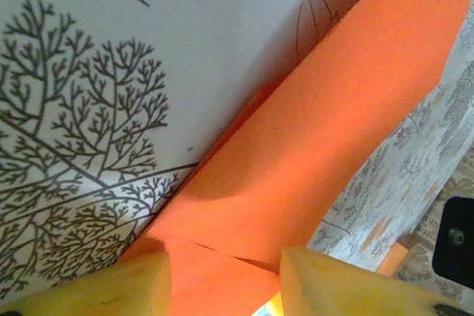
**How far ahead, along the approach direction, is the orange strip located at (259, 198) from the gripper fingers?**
That'd be 19 mm.

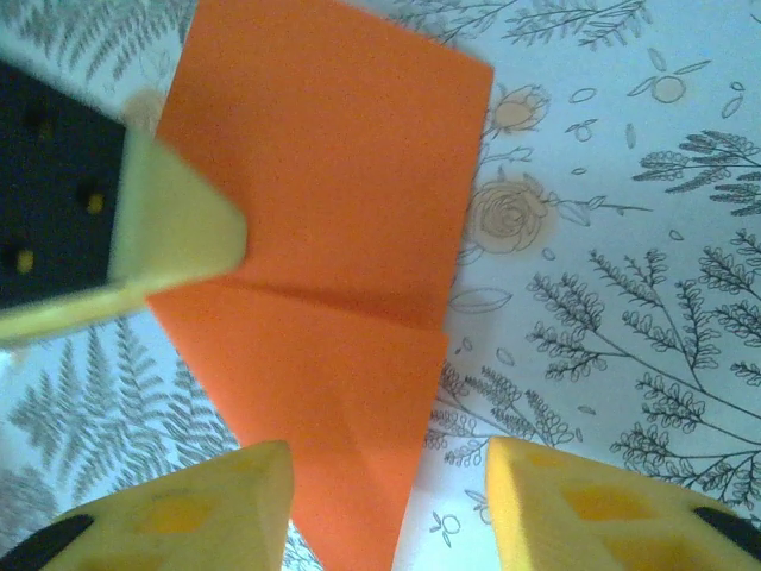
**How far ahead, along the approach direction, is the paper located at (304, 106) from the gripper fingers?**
That'd be 86 mm.

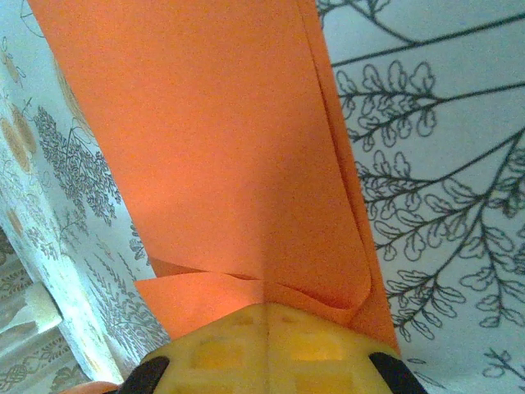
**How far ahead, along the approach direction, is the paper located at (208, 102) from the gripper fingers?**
That'd be 10 mm.

